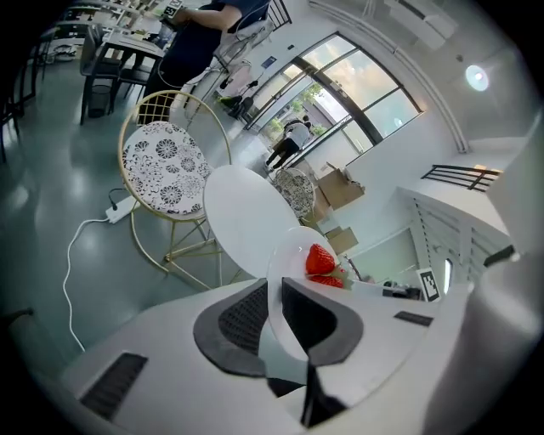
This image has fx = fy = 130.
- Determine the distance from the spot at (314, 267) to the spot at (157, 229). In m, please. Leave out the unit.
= 0.944
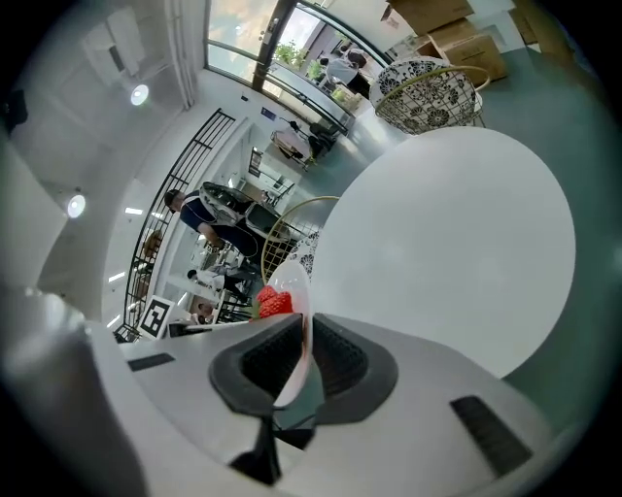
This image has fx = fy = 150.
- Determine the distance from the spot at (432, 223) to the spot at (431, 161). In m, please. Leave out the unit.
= 0.139
